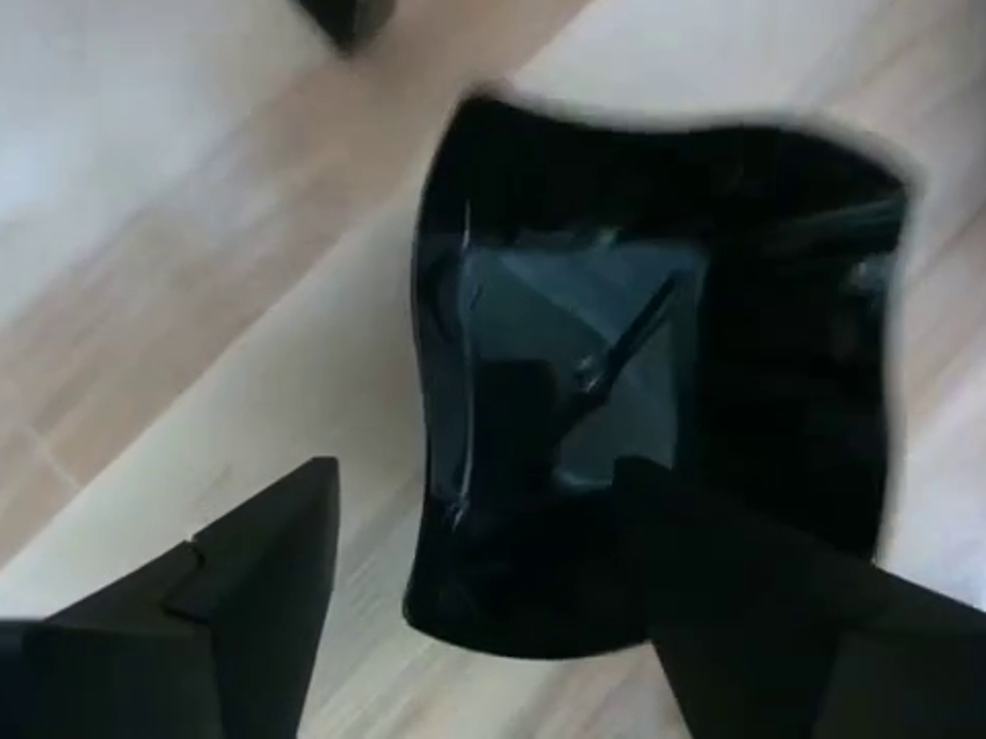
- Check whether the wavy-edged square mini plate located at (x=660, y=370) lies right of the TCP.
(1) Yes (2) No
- 1
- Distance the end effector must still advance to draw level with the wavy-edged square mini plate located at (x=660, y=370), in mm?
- 9 millimeters.
